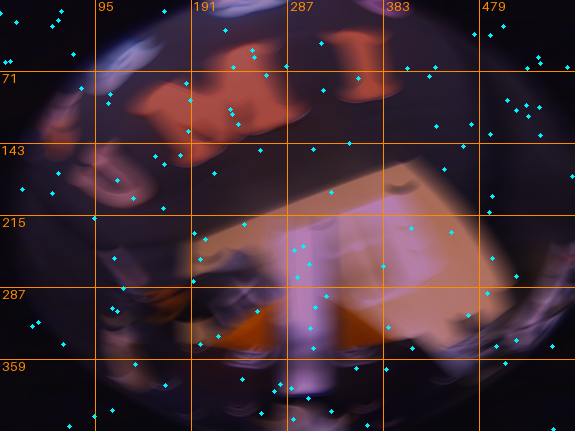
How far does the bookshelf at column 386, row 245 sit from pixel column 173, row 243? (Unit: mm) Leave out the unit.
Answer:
953
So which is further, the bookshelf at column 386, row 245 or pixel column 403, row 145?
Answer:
pixel column 403, row 145
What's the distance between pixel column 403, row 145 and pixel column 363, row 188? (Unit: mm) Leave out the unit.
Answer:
272
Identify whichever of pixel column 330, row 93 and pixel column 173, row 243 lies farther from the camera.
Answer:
pixel column 173, row 243
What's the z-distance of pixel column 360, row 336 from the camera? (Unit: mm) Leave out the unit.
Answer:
74
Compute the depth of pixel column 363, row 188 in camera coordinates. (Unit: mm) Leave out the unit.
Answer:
721
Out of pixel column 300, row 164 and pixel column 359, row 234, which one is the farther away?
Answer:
pixel column 300, row 164
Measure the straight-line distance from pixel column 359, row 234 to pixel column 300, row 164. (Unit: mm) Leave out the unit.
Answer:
319
